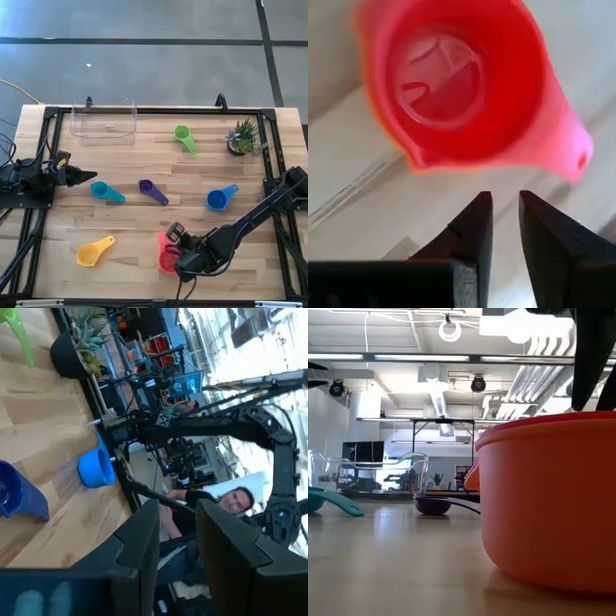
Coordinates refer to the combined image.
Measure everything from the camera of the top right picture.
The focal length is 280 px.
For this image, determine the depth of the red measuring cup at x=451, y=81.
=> 16.6 cm
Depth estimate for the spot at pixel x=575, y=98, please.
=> 20.7 cm
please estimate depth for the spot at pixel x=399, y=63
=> 15.3 cm
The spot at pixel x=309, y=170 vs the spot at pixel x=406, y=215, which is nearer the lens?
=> the spot at pixel x=309, y=170
